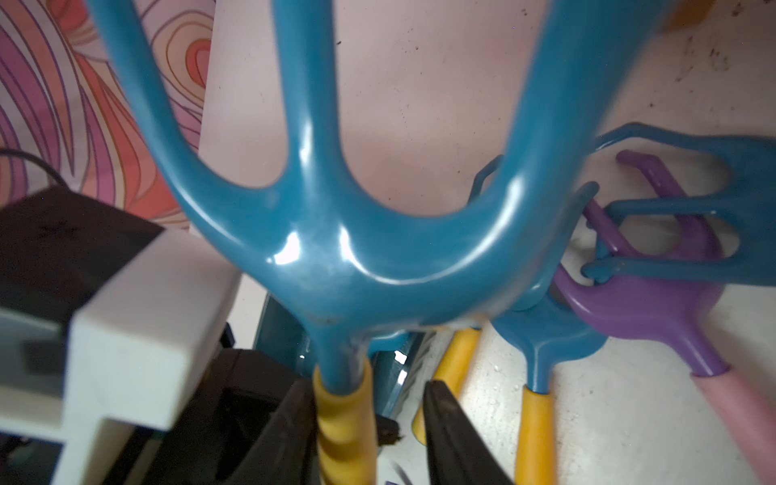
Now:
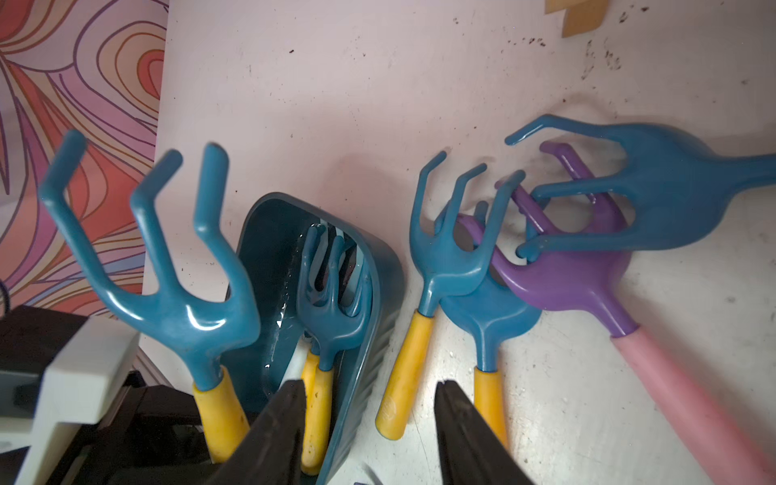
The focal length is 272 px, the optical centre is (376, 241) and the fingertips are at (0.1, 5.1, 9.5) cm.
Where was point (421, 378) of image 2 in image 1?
[462, 388]
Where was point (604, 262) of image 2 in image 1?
[690, 292]
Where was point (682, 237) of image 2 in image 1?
out of view
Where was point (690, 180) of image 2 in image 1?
out of view
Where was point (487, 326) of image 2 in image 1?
[541, 346]
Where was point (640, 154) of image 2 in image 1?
[749, 172]
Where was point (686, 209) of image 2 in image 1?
out of view
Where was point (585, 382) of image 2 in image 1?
[652, 417]
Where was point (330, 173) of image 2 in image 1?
[374, 170]
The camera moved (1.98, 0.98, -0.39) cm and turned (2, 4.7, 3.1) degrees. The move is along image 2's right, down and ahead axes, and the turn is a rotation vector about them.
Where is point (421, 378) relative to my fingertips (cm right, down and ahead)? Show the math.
In image 1: (462, 388)
Lens distortion: small
Corrected for the turn = (462, 388) rotated by (-2, -4.7, -3.1) degrees = (447, 393)
Parallax in x = 447 - 421 = 26 px
Pixels from centre = 447 - 376 = 71 px
Depth = (focal length * move right - pixels from centre * move ahead) / parallax = (272 * 1.98 - 71 * (-0.39)) / 26 = (538.56 - (-27.69)) / 26 = 566.25 / 26 = 21.8 cm
Right of the camera: about 3.6 cm
Down from the camera: about 10.2 cm
From the fingertips = (right, down, depth) - fingertips = (3.6, 10.2, 21.8) - (0.1, 5.1, 9.5) = (3.5, 5.1, 12.3) cm
Between the fingers? no
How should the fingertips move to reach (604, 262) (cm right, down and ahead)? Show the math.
In image 1: (690, 292)
Lens distortion: small
Corrected for the turn = (690, 292) rotated by (-2, -4.7, -3.1) degrees = (646, 282)
Parallax in x = 646 - 604 = 42 px
Pixels from centre = 646 - 376 = 270 px
Depth = (focal length * move right - pixels from centre * move ahead) / parallax = (272 * 1.98 - 270 * (-0.39)) / 42 = (538.56 - (-105.3)) / 42 = 643.86 / 42 = 15.3 cm
Right of the camera = (x - centre x) * depth / focal length = (604 - 376) * 15.3 / 272 = 12.8 cm
Down from the camera = (y - centre y) * depth / focal length = (262 - 241) * 15.3 / 272 = 1.2 cm
From the fingertips = (right, down, depth) - fingertips = (12.8, 1.2, 15.3) - (0.1, 5.1, 9.5) = (12.7, -3.9, 5.8) cm
Between the fingers? no
